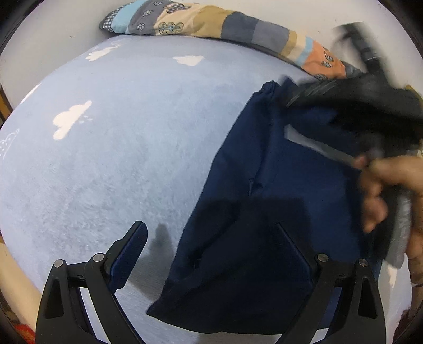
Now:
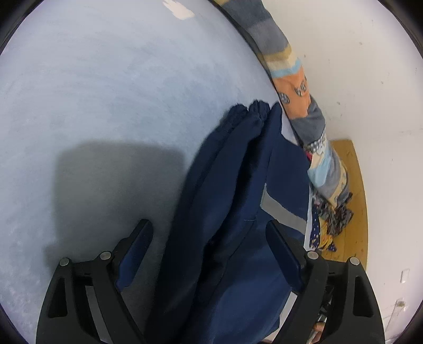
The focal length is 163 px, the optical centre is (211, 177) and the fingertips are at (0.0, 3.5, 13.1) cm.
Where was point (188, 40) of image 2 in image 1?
[206, 75]
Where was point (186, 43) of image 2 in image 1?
[205, 77]
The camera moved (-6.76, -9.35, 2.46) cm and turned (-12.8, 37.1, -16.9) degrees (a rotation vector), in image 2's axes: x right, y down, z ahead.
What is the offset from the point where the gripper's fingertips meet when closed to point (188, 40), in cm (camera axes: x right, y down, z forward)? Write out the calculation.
Match in image 1: (206, 75)
Lens distortion: too large to triangulate
Depth ≈ 17.4 cm
Right of the camera ≈ -3.3 cm
Down from the camera ≈ -20.1 cm
Offset = (right, down, depth) - fingertips = (-3.3, -20.1, 17.4) - (0.0, 3.5, 13.1) = (-3.3, -23.6, 4.3) cm
Between the fingers? no
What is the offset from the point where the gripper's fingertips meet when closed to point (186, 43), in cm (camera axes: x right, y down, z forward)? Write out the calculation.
Match in image 1: (205, 77)
Lens distortion: too large to triangulate
Depth ≈ 16.9 cm
Right of the camera ≈ -3.5 cm
Down from the camera ≈ -18.9 cm
Offset = (right, down, depth) - fingertips = (-3.5, -18.9, 16.9) - (0.0, 3.5, 13.1) = (-3.5, -22.4, 3.8) cm
Between the fingers? no
